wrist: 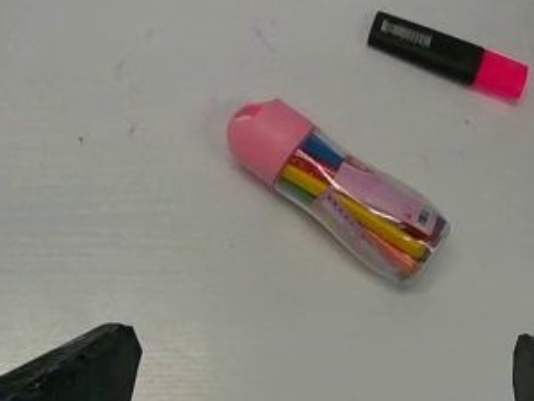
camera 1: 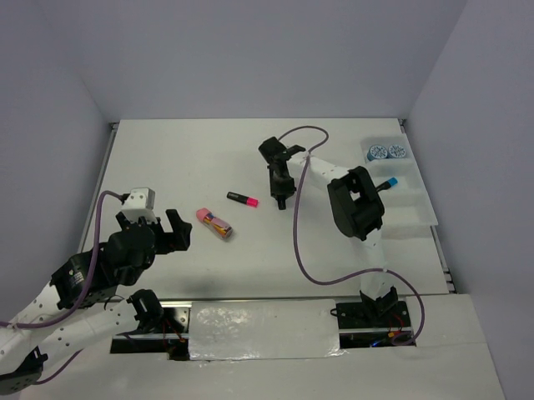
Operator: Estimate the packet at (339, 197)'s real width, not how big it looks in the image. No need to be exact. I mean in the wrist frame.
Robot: 0.04 m
